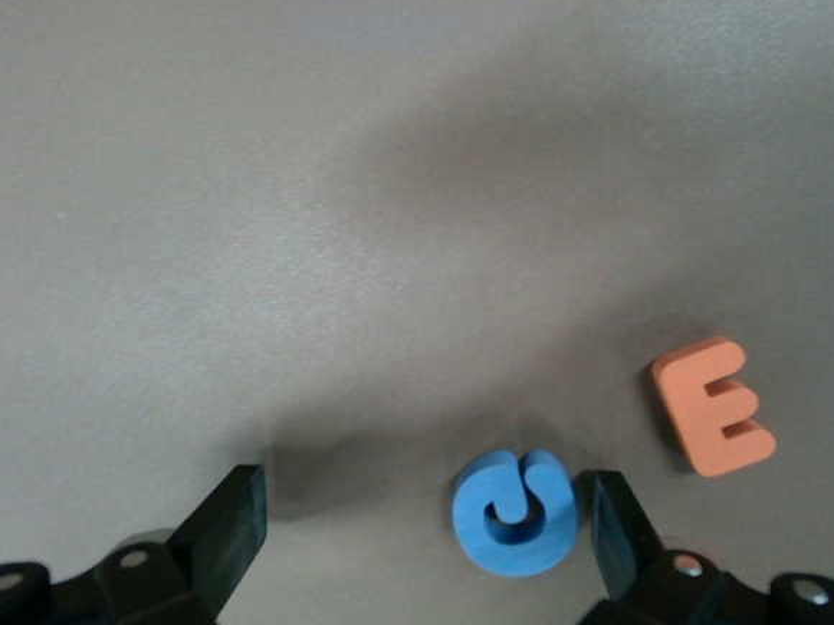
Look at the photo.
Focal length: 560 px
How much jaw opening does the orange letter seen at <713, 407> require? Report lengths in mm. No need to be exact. 21 millimeters
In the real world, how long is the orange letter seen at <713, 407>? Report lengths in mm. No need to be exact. 33 millimeters
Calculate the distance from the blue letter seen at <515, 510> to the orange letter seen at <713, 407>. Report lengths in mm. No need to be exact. 56 millimeters
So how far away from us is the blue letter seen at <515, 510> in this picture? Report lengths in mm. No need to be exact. 142 millimeters
